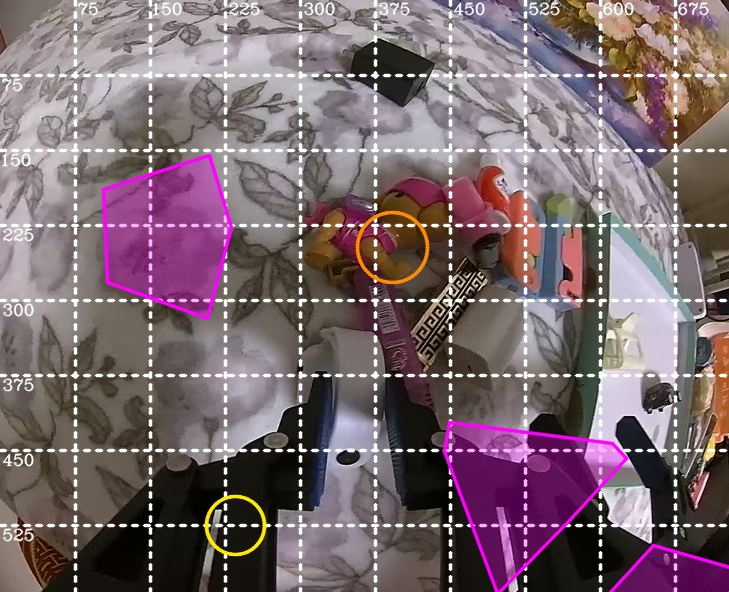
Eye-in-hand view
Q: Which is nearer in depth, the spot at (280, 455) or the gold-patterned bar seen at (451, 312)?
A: the spot at (280, 455)
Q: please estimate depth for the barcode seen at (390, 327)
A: 14.8 centimeters
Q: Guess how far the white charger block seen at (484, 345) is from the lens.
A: 14.5 centimeters
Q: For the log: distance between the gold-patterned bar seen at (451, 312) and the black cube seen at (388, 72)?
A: 17.0 centimeters
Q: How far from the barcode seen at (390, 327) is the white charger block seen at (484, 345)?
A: 4.7 centimeters
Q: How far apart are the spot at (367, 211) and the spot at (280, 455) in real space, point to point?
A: 11.7 centimeters
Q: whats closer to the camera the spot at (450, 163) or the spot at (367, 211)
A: the spot at (367, 211)
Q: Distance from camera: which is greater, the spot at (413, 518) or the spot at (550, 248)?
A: the spot at (550, 248)
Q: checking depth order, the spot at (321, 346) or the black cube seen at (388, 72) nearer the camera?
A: the spot at (321, 346)
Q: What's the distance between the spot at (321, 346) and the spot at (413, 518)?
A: 11.8 centimeters
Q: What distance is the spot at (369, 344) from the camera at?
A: 12.8 centimeters
